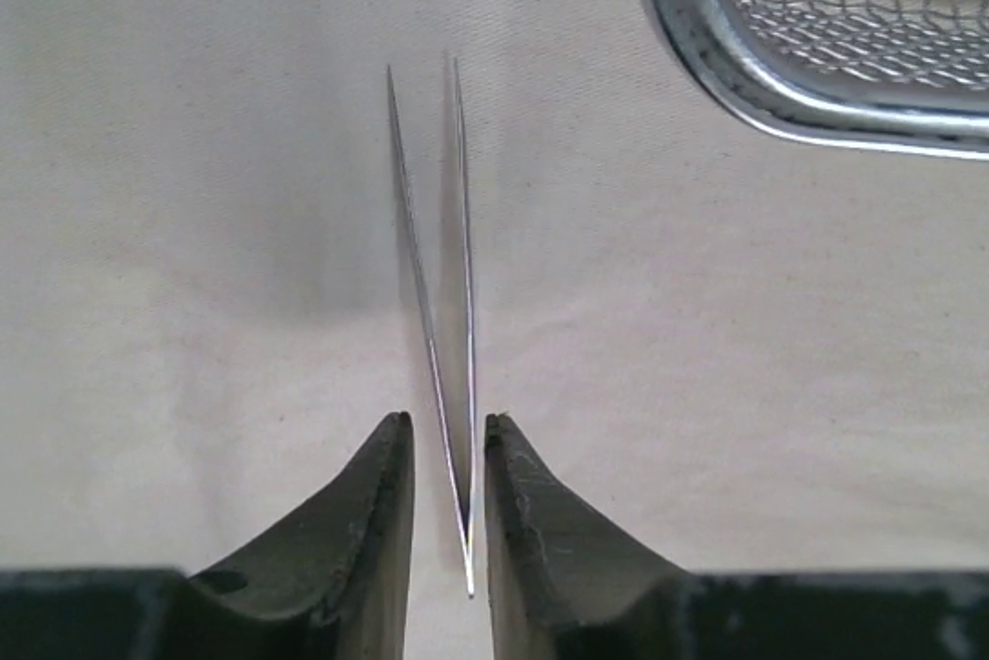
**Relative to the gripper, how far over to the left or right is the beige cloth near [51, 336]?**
Left 9.0 cm.

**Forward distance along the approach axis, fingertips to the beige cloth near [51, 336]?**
3.2 cm.

